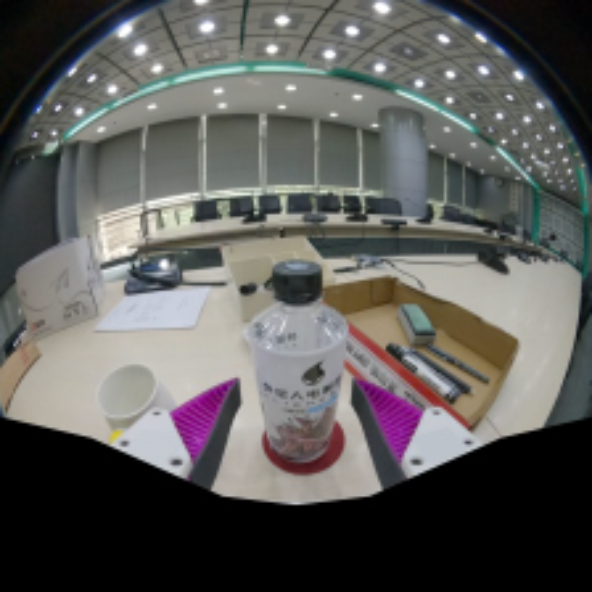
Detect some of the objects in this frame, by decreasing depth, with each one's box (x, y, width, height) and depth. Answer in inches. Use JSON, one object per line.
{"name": "black office chair", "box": [365, 196, 37, 18], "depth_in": 231.8}
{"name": "black office chair", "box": [344, 196, 18, 18], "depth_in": 224.7}
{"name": "black office chair", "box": [317, 193, 24, 21], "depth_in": 203.3}
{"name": "black office chair", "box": [288, 193, 24, 21], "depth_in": 191.0}
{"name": "black office chair", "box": [259, 196, 24, 18], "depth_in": 188.3}
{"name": "black office chair", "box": [230, 196, 24, 21], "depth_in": 180.2}
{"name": "black office chair", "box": [193, 201, 26, 21], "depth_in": 164.8}
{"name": "black office chair", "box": [441, 206, 19, 16], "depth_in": 123.5}
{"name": "beige box", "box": [222, 238, 114, 84], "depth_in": 20.2}
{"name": "white paper sheet", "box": [95, 288, 116, 42], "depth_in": 19.6}
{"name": "cardboard box tray", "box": [322, 278, 196, 148], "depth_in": 19.2}
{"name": "red round coaster", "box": [262, 423, 84, 53], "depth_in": 7.9}
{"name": "white cup", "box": [98, 365, 79, 66], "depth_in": 7.4}
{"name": "clear plastic bottle", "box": [246, 259, 103, 203], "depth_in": 5.1}

